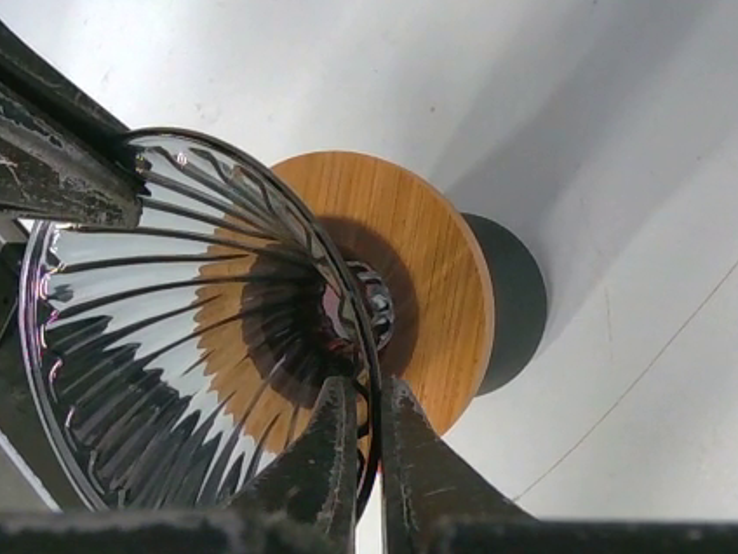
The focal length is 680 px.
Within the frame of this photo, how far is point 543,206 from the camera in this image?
31.9cm

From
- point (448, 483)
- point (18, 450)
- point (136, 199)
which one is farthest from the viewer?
point (18, 450)

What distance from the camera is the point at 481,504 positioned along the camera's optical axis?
0.258ft

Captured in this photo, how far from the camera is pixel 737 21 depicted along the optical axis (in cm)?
28.0

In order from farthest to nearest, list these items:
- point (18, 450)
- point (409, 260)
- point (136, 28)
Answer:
point (18, 450) > point (136, 28) > point (409, 260)

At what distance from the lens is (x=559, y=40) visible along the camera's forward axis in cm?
31.1

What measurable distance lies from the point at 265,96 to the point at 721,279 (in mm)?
249

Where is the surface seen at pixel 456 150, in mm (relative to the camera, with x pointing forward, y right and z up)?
(335, 43, 61)

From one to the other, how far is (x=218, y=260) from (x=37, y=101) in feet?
0.225

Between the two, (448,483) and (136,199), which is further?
(136,199)

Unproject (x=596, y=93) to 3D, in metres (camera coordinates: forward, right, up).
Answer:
(0.305, 0.101, 0.081)

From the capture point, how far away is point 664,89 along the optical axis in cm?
29.3

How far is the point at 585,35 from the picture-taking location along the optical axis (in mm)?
306

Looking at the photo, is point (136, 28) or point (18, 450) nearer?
point (136, 28)

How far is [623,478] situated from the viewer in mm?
309

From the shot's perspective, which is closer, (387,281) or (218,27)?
(387,281)

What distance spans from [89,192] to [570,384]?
0.237 m

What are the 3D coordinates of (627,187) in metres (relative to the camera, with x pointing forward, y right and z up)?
(0.302, 0.115, 0.039)

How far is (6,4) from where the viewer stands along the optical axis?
18.42 inches

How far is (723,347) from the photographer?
11.34 inches

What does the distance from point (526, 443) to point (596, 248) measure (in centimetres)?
10.0

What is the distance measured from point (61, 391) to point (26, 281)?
0.101ft

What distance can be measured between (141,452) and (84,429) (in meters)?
0.017
